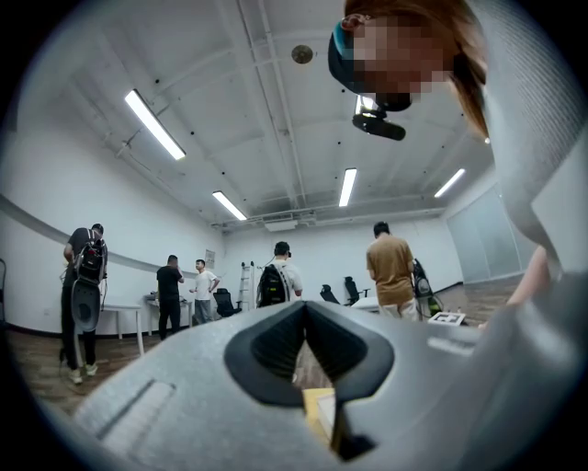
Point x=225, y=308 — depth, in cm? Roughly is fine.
Approximately 276cm.
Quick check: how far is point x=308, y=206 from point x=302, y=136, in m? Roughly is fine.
Approximately 2.05m.
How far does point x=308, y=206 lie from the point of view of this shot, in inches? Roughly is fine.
Approximately 156in.
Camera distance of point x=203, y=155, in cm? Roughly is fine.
Approximately 197cm.
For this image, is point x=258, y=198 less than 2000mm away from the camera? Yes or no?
No.
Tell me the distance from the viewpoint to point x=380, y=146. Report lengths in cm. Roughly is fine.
Approximately 242cm.
